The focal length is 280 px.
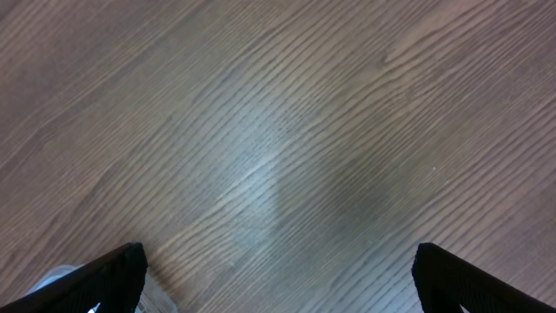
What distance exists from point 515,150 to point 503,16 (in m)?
0.163

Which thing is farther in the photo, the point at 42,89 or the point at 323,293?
the point at 42,89

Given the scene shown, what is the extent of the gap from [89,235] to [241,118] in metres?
0.247

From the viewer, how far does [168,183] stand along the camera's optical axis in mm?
355

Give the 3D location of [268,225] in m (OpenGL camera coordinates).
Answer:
(-0.008, -0.086, -0.345)

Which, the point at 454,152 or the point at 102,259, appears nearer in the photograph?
the point at 102,259

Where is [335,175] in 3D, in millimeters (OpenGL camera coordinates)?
(73, -24, -342)

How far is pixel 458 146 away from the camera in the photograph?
0.334m

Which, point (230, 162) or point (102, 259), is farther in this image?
point (230, 162)

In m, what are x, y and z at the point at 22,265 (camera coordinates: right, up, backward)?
(-0.328, -0.143, -0.362)

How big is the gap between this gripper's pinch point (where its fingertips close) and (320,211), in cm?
25.5

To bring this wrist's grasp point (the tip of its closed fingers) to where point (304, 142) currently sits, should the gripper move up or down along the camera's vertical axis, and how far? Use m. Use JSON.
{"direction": "up", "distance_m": 0.051}

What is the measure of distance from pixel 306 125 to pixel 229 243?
172 millimetres

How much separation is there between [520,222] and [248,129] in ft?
1.113

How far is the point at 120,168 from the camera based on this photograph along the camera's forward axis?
0.359m

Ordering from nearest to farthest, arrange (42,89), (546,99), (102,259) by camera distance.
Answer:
(102,259) → (546,99) → (42,89)

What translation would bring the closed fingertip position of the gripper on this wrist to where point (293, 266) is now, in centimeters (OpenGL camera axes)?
(2.2, -10.0, -24.6)

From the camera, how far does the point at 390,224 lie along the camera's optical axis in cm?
33.6

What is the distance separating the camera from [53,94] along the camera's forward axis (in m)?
0.369

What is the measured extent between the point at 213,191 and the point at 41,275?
0.250 meters

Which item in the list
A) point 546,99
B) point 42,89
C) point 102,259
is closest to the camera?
point 102,259

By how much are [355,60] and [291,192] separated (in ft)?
0.592

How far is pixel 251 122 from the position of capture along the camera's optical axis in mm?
351

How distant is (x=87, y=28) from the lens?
370 mm

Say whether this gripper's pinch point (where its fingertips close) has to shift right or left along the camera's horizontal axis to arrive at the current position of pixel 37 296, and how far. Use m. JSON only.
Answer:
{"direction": "left", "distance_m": 0.052}

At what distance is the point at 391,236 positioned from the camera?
335 mm

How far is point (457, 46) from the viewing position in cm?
33.9
